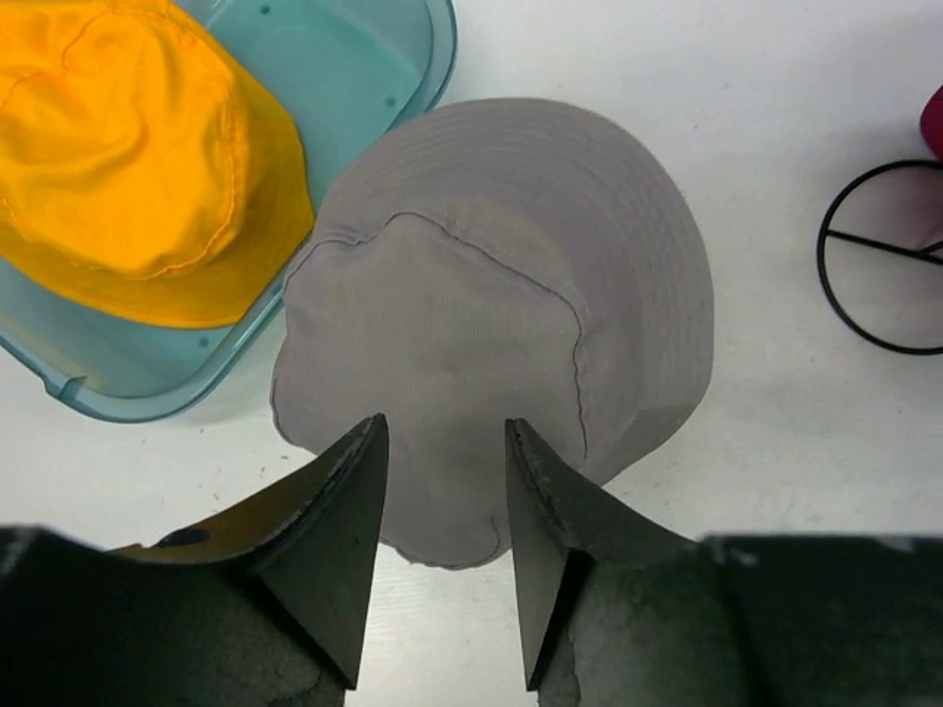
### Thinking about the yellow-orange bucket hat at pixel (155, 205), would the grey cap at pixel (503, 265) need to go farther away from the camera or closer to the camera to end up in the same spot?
Farther

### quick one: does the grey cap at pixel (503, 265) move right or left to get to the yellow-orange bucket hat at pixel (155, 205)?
Left

